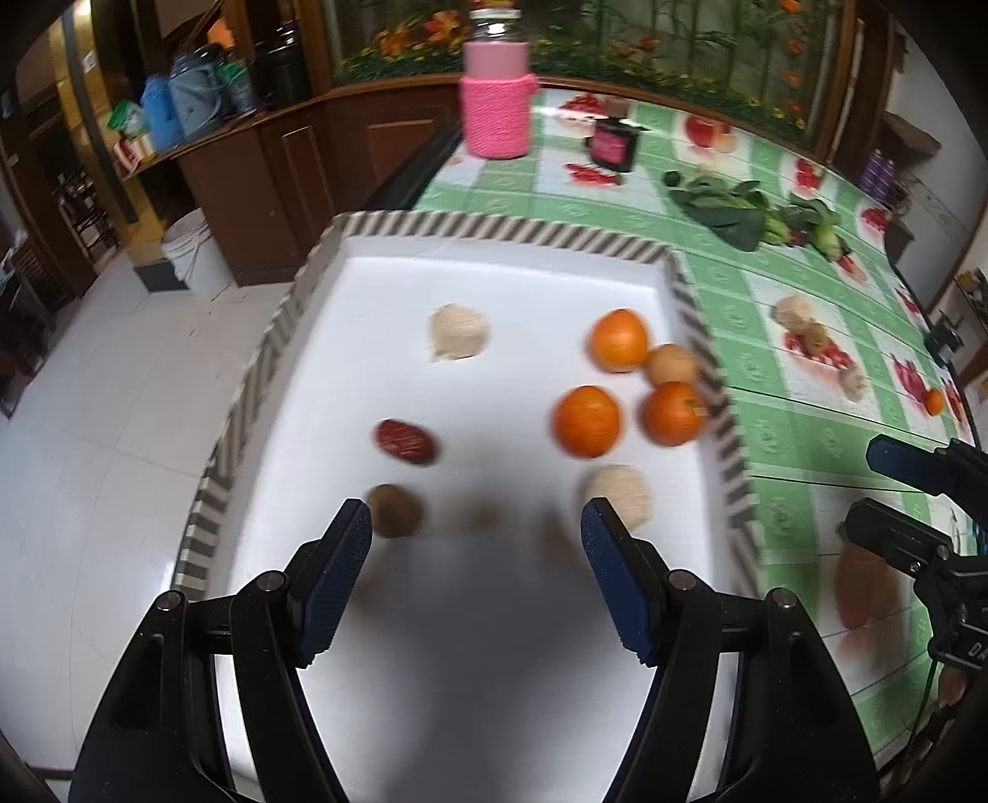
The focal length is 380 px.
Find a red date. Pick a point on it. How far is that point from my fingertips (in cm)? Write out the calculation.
Where the fingertips would meet: pixel (475, 504), depth ~ 13.1 cm
Red date: pixel (406, 440), depth ~ 15.8 cm
Ahead = object depth - fingertip depth = 15.8 - 13.1 = 2.7 cm
Right of the fingertips ~ -2.9 cm
Down from the fingertips ~ -2.0 cm
Distance = sqrt(ahead**2 + right**2 + down**2) = sqrt(2.7**2 + (-2.9)**2 + (-2.0)**2) = 4.4 cm
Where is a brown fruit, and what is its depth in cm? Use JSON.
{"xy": [396, 510], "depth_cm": 14.1}
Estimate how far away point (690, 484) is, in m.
0.163
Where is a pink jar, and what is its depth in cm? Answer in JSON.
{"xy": [498, 112], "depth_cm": 31.4}
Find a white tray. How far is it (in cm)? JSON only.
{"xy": [494, 248], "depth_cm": 23.0}
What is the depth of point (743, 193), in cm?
30.8
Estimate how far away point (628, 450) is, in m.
0.173
